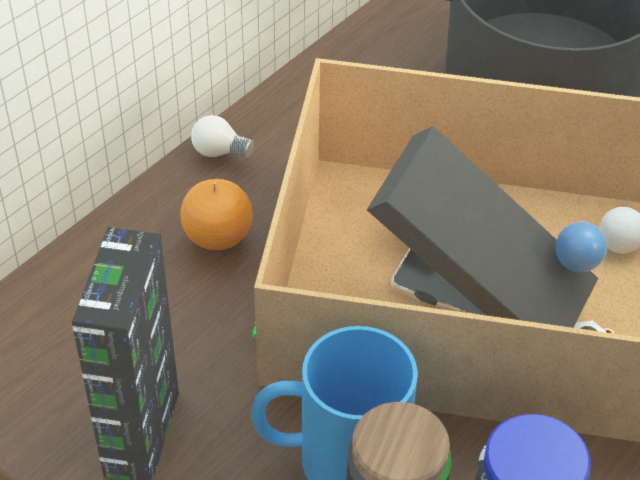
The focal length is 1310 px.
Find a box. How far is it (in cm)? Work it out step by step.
Pixel: (477, 235)
Edge pixels: (395, 163), (575, 323)
Apparent size = sqrt((575 - 395)^2 + (323 - 163)^2) = 241 px
True size ≈ 19.3 cm
Depth = focal length * true size / apparent size = 1310 * 19.3 / 241 = 104.9 cm
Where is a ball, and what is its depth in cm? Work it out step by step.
Pixel: (621, 229)
Edge pixels: (619, 207), (619, 252)
Apparent size = 252 - 207 = 45 px
True size ≈ 3.8 cm
Depth = focal length * true size / apparent size = 1310 * 3.8 / 45 = 110.6 cm
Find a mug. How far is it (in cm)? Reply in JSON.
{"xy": [345, 385], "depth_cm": 98.1}
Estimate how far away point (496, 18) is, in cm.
134.1
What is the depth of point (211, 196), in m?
1.093
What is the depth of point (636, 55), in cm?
116.9
